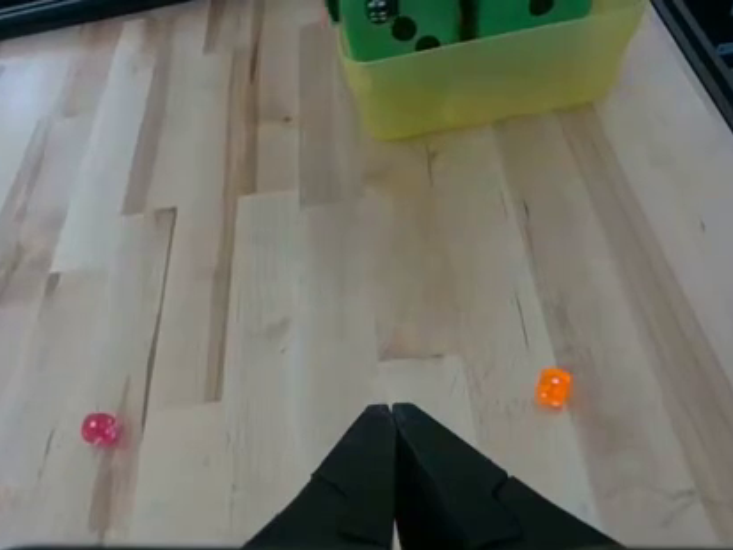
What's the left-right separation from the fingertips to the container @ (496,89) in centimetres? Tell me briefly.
8.7 centimetres right or so.
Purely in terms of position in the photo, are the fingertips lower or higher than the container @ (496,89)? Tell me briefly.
In the photo, the fingertips appear lower than the container @ (496,89).
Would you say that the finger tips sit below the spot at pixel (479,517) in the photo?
No.
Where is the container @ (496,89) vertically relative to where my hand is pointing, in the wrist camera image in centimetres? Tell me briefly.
About 7.2 centimetres up.
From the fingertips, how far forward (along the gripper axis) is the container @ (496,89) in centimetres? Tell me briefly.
Close to 29.4 centimetres.
